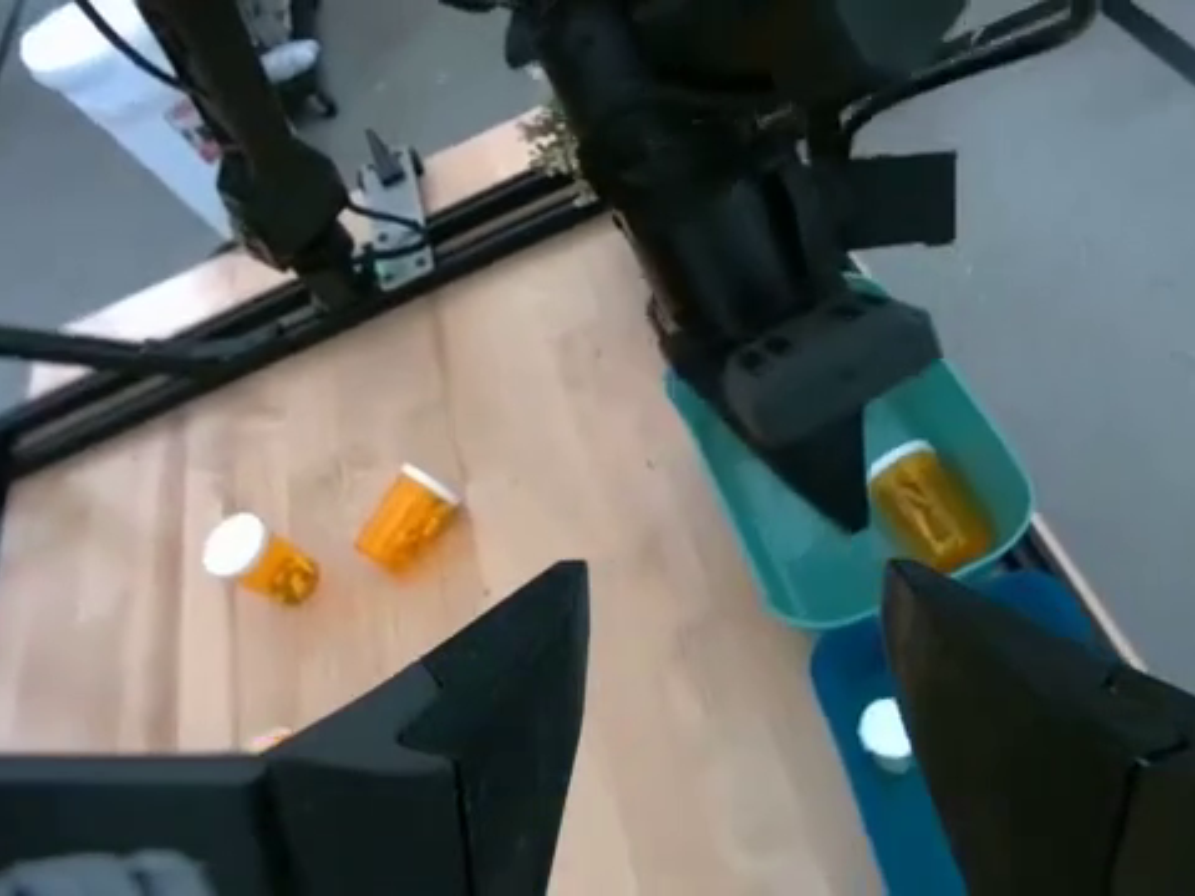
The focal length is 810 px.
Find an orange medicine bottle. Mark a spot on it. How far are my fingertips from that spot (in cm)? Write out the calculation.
Where the fingertips would meet: at (732, 590), depth ≈ 10.9 cm
Orange medicine bottle: at (919, 496), depth ≈ 44.9 cm
Ahead = object depth − fingertip depth = 44.9 − 10.9 = 34.0 cm
Right of the fingertips ≈ 13.8 cm
Down from the fingertips ≈ 0.6 cm
Total distance = √(ahead² + right² + down²) = √(34.0² + 13.8² + 0.6²) = 36.7 cm
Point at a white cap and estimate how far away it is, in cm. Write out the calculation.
Pixel: (240, 536)
Edges: (209, 572), (260, 521)
Span in pixels = √((260 − 209)² + (572 − 521)²) = 72 px
Actual span ≈ 4.5 cm
Distance = focal length × actual span ÷ span in pixels = 810 × 4.5 ÷ 72 = 50.6 cm
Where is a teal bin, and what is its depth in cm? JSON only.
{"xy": [815, 563], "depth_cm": 47.8}
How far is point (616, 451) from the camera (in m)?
0.56
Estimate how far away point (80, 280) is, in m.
2.38
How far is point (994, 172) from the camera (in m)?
1.70
